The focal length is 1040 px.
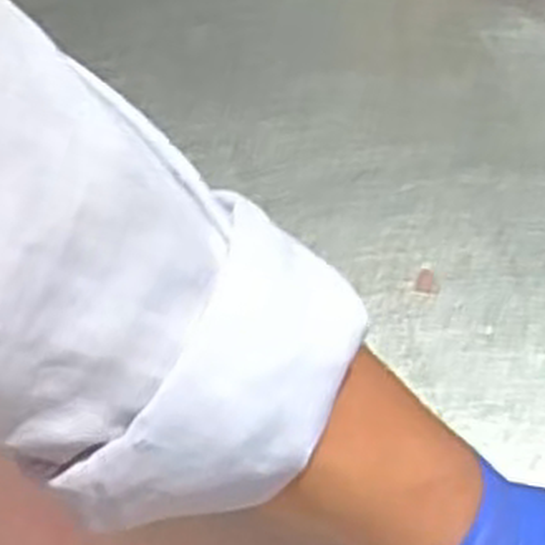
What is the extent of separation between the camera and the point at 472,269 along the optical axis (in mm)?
581

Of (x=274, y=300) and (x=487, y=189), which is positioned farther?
(x=487, y=189)

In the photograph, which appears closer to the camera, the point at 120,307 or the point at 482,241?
the point at 120,307

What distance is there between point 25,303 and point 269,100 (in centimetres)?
40.1

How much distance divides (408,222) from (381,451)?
26.4 cm

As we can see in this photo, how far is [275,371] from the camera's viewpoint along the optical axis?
0.315m

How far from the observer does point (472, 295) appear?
1.871 ft

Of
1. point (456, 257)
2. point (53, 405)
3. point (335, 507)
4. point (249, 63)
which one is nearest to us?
point (53, 405)

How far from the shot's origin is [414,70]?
66.5 centimetres

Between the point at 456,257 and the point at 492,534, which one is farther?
the point at 456,257

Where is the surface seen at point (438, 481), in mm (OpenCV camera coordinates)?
(58, 72, 364)

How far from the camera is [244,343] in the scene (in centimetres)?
31.5

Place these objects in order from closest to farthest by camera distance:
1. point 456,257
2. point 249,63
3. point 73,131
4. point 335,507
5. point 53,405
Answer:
point 73,131, point 53,405, point 335,507, point 456,257, point 249,63

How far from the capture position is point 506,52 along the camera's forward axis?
673 millimetres

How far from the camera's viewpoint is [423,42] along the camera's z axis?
680 mm

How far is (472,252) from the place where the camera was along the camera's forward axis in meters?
0.587

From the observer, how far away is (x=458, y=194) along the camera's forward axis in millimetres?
609

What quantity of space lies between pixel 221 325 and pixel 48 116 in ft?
0.269

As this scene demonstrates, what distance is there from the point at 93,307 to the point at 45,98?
6.1cm

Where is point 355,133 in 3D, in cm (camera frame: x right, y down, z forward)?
(5.2, -8.6, 63.8)

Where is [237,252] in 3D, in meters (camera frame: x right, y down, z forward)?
(-0.011, -0.006, 0.327)

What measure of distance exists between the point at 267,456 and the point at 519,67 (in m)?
0.425

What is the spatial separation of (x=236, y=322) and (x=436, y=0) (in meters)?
0.463
